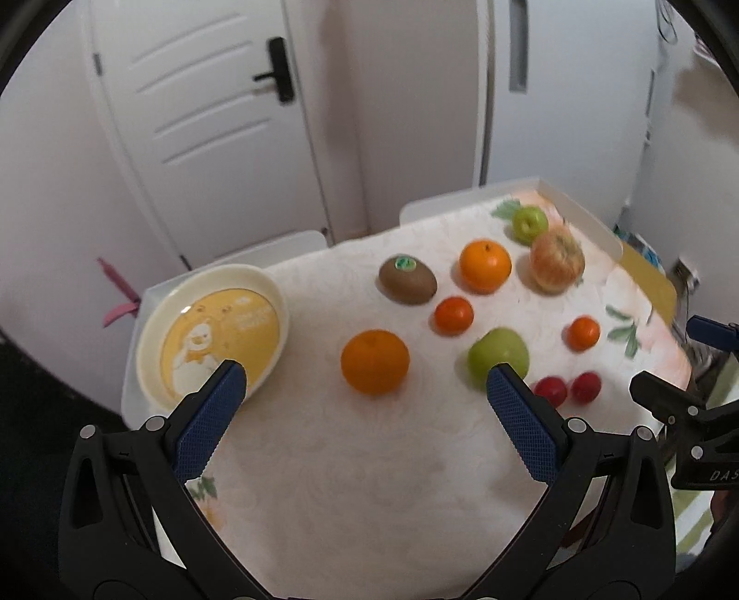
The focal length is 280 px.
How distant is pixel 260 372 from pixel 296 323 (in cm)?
6.8

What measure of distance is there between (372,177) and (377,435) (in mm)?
1017

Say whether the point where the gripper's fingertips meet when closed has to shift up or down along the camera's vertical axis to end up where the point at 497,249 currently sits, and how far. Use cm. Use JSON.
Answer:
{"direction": "up", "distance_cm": 6.9}

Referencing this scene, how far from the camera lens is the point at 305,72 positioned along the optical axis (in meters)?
0.818

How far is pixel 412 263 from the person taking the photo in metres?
0.291

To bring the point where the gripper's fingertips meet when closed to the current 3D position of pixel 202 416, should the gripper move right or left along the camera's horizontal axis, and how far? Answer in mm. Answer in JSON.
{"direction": "left", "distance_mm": 51}

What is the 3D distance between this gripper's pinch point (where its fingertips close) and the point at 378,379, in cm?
9.0

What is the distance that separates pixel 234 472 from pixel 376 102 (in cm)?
91.0

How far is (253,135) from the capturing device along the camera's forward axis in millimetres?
932

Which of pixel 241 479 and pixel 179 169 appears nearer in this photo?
pixel 241 479

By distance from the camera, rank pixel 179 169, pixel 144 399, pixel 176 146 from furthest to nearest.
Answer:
pixel 179 169, pixel 176 146, pixel 144 399

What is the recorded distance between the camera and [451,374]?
241 millimetres

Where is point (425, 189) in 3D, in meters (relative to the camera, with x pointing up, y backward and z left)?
(0.229, -0.668, -0.141)

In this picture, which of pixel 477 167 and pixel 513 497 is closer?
pixel 513 497

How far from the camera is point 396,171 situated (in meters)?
0.808

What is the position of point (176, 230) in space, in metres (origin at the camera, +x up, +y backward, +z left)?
(0.233, -1.058, 0.857)

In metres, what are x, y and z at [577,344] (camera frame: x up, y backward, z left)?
(-0.061, -0.222, -0.208)

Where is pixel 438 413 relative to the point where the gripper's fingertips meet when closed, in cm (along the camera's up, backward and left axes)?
(-7.6, -8.7, -5.9)

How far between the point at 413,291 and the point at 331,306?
0.294 feet

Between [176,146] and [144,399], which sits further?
[176,146]

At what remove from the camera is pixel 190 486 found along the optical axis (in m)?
0.174

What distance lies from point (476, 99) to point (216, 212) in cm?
110.4

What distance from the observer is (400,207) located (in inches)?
34.97

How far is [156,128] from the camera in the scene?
738 millimetres

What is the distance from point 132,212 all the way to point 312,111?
84.0cm

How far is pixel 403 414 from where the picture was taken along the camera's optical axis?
22.1 cm

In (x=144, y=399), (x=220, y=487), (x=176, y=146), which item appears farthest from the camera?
(x=176, y=146)
